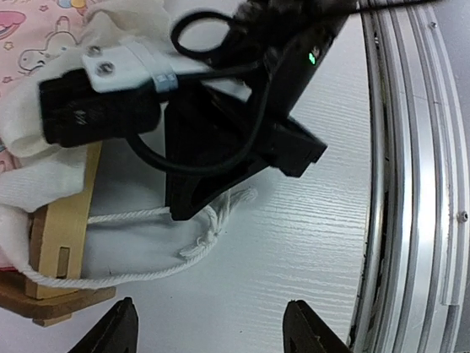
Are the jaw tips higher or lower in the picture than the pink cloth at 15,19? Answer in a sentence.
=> The jaw tips are lower in the picture.
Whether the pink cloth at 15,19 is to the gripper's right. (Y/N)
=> N
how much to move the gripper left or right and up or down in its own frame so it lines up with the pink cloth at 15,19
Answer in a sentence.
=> You'd move 14.1 cm to the left and 11.8 cm up.
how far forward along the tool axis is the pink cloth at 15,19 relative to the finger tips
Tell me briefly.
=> Looks like 12.1 cm.
